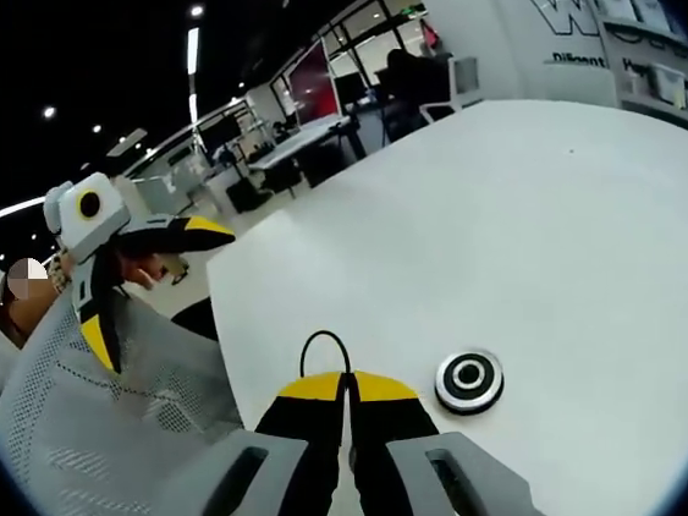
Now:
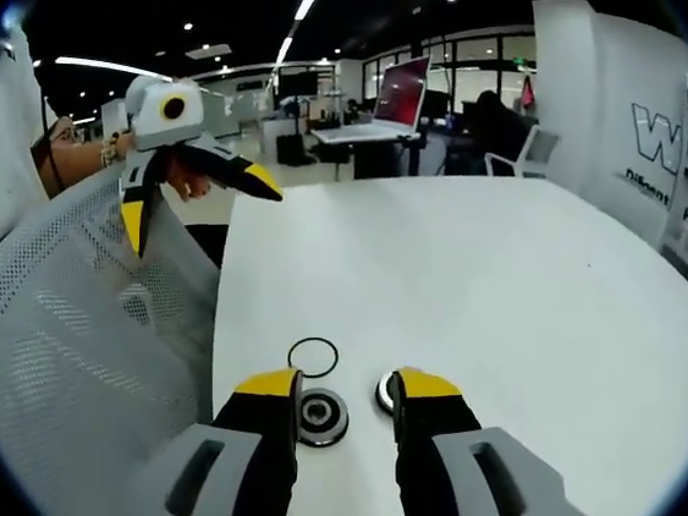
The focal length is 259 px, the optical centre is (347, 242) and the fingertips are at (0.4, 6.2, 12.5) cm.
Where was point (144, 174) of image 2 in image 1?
[91, 284]
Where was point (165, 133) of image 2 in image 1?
[95, 233]
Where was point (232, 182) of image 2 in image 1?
[180, 247]
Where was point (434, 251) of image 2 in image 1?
[417, 216]
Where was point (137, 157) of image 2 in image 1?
[80, 271]
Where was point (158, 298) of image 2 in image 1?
[186, 399]
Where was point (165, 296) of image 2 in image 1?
[188, 394]
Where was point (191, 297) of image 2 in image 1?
[206, 384]
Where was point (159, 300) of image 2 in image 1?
[187, 399]
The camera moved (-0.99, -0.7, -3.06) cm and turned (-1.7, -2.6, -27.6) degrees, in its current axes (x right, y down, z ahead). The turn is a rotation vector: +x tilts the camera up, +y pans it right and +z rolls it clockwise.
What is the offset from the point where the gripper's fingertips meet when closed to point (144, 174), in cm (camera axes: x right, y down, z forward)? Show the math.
Same point in image 1: (91, 284)
Lens distortion: too large to triangulate
Depth ~ 17.5 cm
Right of the camera ~ -18.3 cm
Down from the camera ~ -6.2 cm
Offset = (right, down, depth) - fingertips = (-18.3, -6.2, 17.5) - (0.4, 6.2, 12.5) = (-18.7, -12.4, 5.0) cm
Between the fingers? no
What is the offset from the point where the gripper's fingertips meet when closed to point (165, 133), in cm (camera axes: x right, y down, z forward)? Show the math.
Same point in image 1: (95, 233)
Lens distortion: too large to triangulate
Depth ~ 19.2 cm
Right of the camera ~ -17.9 cm
Down from the camera ~ -10.7 cm
Offset = (right, down, depth) - fingertips = (-17.9, -10.7, 19.2) - (0.4, 6.2, 12.5) = (-18.3, -16.9, 6.7) cm
Between the fingers? no
